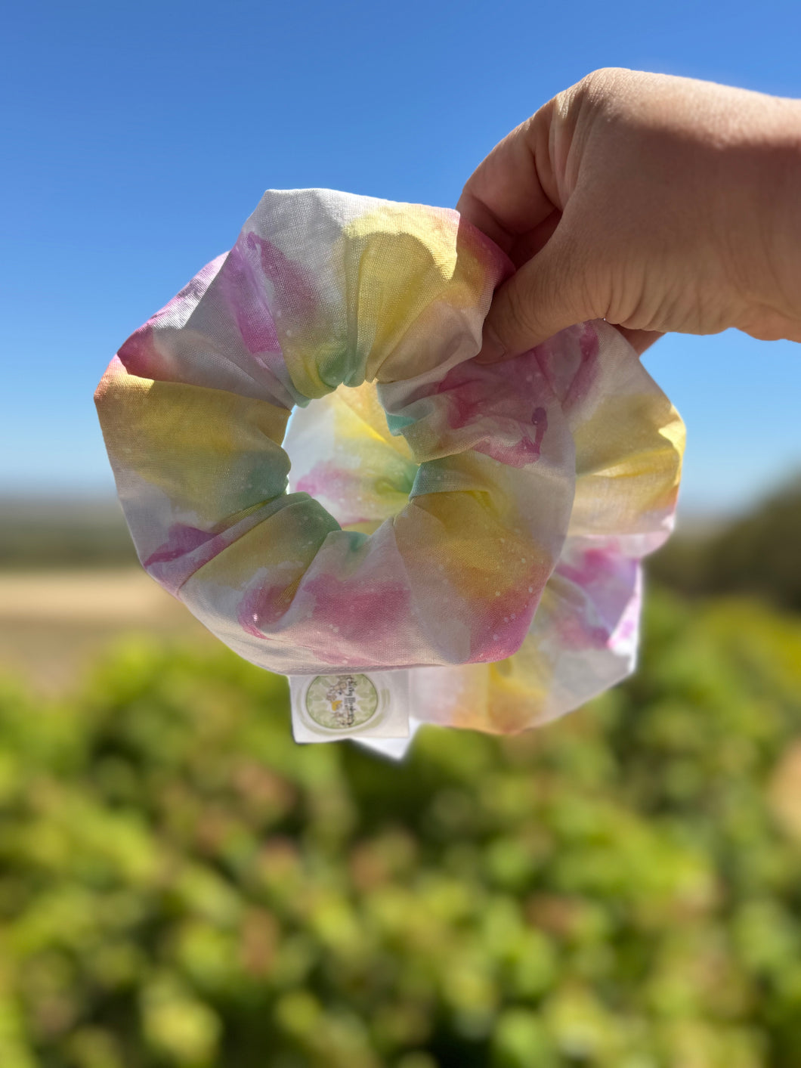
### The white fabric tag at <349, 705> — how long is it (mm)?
approximately 27 mm

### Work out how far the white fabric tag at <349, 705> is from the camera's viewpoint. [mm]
approximately 272 mm

